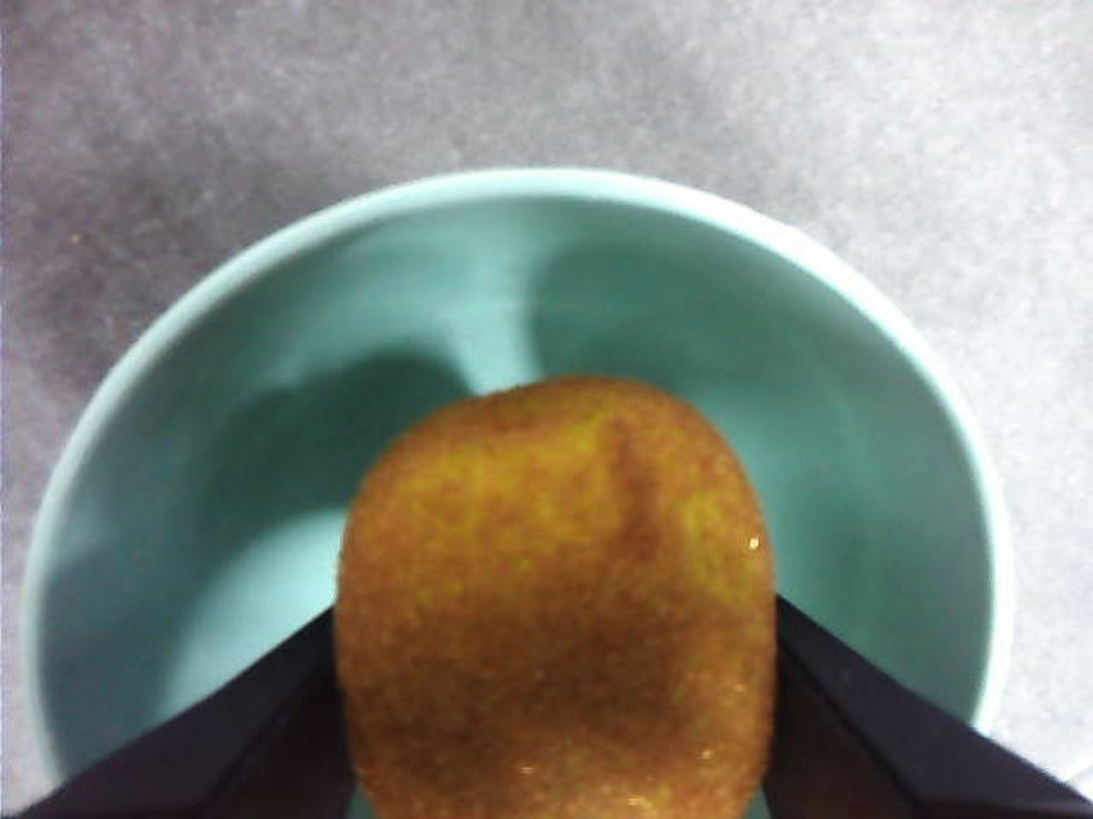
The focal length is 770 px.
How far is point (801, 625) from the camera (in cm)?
10.1
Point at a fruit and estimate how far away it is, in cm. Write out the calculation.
Location: (555, 609)
Edges: (339, 598), (772, 598)
Size in the image = 772 - 339 = 433 px
Physical size ~ 5.1 cm
Depth = focal length * physical size / size in the image = 770 * 5.1 / 433 = 9.1 cm
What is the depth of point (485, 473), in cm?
8.8
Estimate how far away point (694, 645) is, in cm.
8.4
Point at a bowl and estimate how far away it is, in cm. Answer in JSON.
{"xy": [217, 453], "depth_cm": 12.0}
